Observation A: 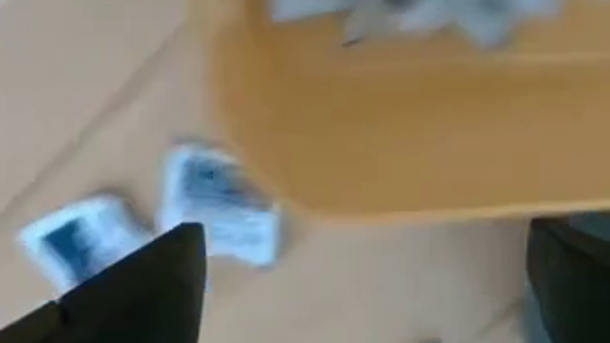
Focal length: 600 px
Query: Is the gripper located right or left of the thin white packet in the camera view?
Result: right
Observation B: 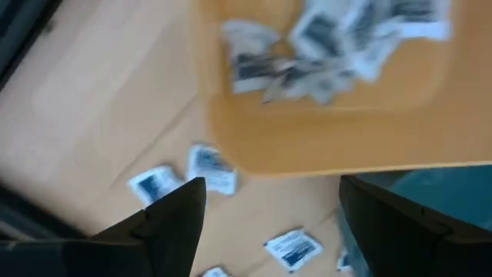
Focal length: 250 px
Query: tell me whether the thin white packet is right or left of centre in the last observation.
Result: left
